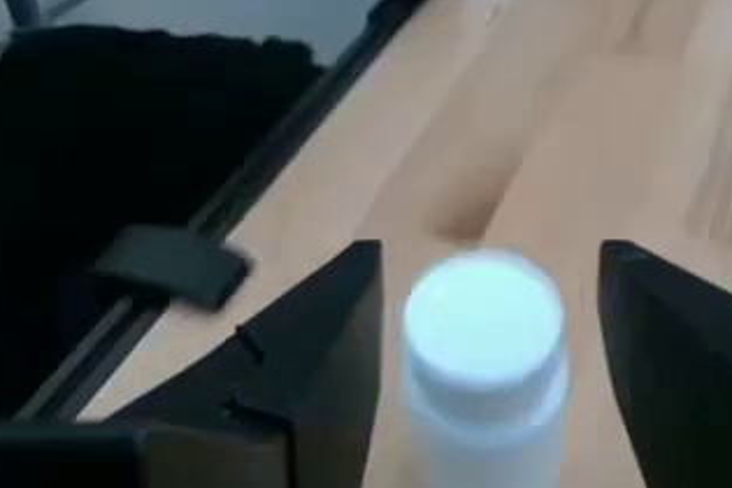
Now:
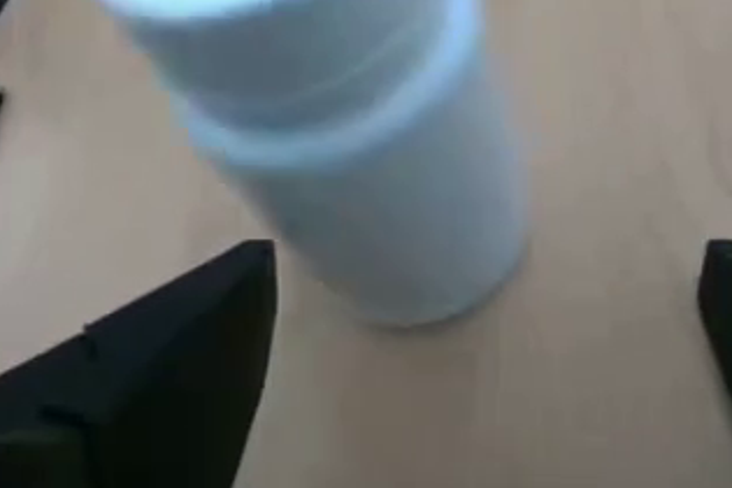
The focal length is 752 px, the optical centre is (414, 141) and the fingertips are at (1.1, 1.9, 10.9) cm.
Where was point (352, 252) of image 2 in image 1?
[459, 484]
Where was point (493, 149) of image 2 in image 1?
[547, 459]
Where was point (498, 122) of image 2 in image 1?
[553, 445]
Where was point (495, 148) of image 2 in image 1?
[548, 458]
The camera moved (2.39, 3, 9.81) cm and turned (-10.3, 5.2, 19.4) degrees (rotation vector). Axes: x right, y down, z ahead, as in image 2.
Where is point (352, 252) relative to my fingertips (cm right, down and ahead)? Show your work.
In image 1: (459, 484)
Lens distortion: small
Without the rotation = (459, 484) rotated by (10.3, -5.2, -19.4) degrees = (473, 312)
Disparity in x = 473 - 352 = 121 px
Pixels from centre = 473 - 414 = 59 px
Depth = (focal length * move right - pixels from centre * move ahead) / disparity = (752 * 2.39 - 59 * 9.81) / 121 = (1797.28 - 578.79) / 121 = 1218.49 / 121 = 10.1 cm
Right of the camera = (x - centre x) * depth / focal length = (352 - 414) * 10.1 / 752 = -0.8 cm
Down from the camera = (y - centre y) * depth / focal length = (252 - 141) * 10.1 / 752 = 1.5 cm
From the fingertips = (right, down, depth) - fingertips = (-0.8, 1.5, 10.1) - (1.1, 1.9, 10.9) = (-1.9, -0.4, -0.8) cm
Between the fingers? yes
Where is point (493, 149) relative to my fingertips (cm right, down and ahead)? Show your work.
In image 1: (547, 459)
Lens distortion: small
Without the rotation = (547, 459) rotated by (10.3, -5.2, -19.4) degrees = (543, 262)
Disparity in y = 262 - 149 = 113 px
Pixels from centre = 262 - 141 = 121 px
Depth = (focal length * move down - pixels from centre * move ahead) / disparity = (752 * 3 - 121 * 9.81) / 113 = (2256 - 1187.01) / 113 = 1068.99 / 113 = 9.5 cm
Right of the camera = (x - centre x) * depth / focal length = (493 - 414) * 9.5 / 752 = 1.0 cm
Down from the camera = (y - centre y) * depth / focal length = (149 - 141) * 9.5 / 752 = 0.1 cm
From the fingertips = (right, down, depth) - fingertips = (1.0, 0.1, 9.5) - (1.1, 1.9, 10.9) = (-0.1, -1.8, -1.4) cm
Between the fingers? no
